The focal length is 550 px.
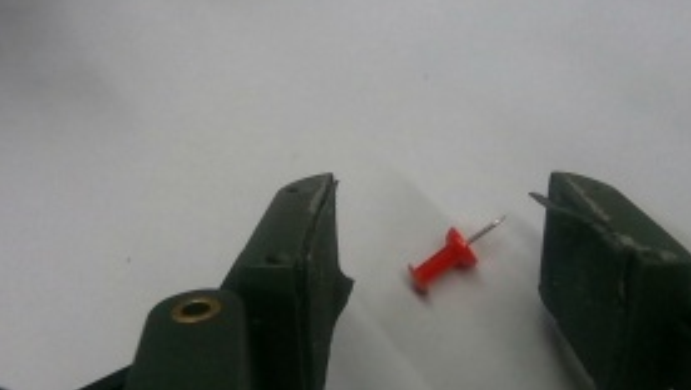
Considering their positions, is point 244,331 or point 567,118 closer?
point 244,331

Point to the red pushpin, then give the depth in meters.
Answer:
[444, 263], 0.108 meters

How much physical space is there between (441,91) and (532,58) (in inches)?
0.95

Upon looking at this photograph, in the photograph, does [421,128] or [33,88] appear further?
[33,88]

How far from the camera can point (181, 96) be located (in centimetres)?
17.2

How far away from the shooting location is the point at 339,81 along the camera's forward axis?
0.503 feet

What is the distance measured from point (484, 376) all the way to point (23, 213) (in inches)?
5.46

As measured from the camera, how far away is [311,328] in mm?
73

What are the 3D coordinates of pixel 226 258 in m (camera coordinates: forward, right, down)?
(0.132, -0.028, 0.015)

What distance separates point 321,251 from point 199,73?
110 mm

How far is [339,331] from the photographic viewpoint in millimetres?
112

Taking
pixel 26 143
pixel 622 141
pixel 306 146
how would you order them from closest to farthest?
pixel 622 141 → pixel 306 146 → pixel 26 143

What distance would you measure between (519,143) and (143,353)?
3.61 inches

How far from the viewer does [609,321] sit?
0.069m

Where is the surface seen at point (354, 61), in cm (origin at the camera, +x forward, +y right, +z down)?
(15.6, 0.3, -3.7)

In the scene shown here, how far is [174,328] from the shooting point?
0.067 meters

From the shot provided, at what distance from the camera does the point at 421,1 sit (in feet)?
0.529

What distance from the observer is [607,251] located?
0.070 metres
